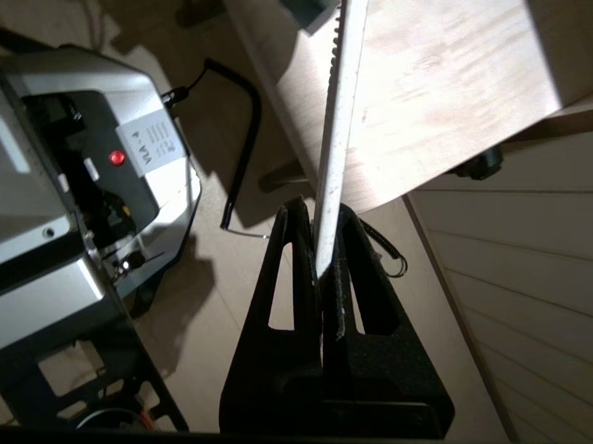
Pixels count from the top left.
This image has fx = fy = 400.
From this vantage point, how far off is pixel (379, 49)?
30.8 centimeters
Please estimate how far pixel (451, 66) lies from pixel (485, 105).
4.3 centimeters
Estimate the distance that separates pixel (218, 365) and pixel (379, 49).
96.0 centimeters
